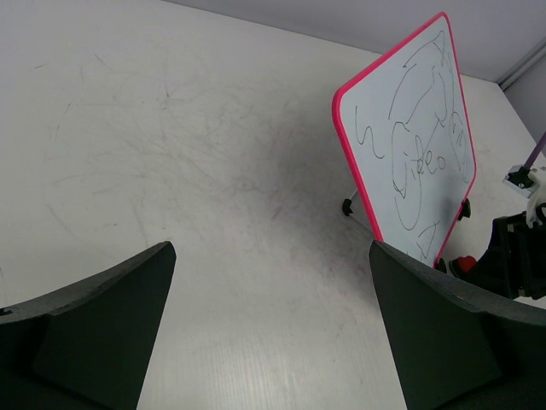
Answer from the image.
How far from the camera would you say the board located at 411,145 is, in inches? 15.7 inches
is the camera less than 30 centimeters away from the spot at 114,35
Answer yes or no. No
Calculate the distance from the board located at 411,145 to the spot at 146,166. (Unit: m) 0.321 meters
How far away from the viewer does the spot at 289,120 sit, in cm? 53.2 centimeters
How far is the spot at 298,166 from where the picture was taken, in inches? 19.3 inches
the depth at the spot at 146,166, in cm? 40.7 centimeters
